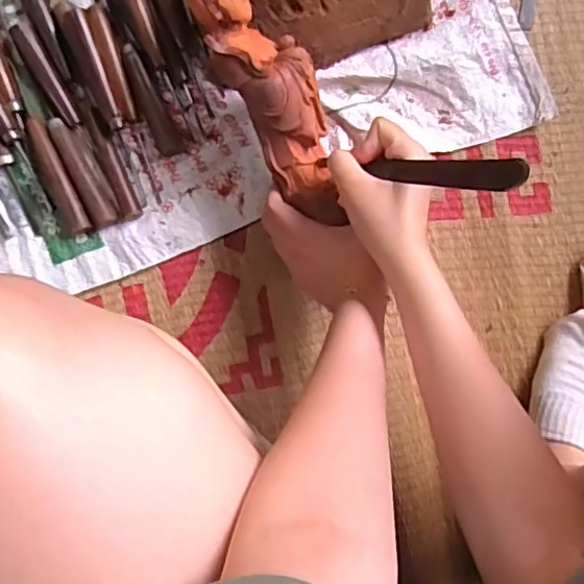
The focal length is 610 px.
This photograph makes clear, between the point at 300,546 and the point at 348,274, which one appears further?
the point at 348,274

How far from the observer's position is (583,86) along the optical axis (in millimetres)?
543

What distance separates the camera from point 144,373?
28.4 centimetres

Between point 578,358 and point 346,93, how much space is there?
32.5 cm

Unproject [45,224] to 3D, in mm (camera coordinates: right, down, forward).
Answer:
(-229, -64, 593)

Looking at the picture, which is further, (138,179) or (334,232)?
(138,179)

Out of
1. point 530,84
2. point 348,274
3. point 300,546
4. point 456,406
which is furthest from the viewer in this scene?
point 530,84

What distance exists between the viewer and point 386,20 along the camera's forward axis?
535mm

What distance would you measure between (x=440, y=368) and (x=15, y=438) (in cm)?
24.1

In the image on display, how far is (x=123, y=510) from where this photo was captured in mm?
273

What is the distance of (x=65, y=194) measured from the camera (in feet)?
1.886

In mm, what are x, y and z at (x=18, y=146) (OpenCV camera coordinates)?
(-250, -135, 580)

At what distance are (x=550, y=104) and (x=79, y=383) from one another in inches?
18.52

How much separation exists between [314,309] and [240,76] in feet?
0.736

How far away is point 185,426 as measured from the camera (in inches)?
11.50

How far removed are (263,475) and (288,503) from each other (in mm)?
26

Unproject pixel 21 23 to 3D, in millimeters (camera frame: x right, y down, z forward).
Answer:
(-250, -250, 572)

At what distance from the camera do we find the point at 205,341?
59.4 centimetres

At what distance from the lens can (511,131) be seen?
1.795 feet

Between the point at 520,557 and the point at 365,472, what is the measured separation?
0.319 feet

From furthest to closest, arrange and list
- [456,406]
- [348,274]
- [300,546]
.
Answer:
[348,274]
[456,406]
[300,546]

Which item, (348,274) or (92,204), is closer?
(348,274)

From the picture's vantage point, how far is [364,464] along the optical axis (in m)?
0.326
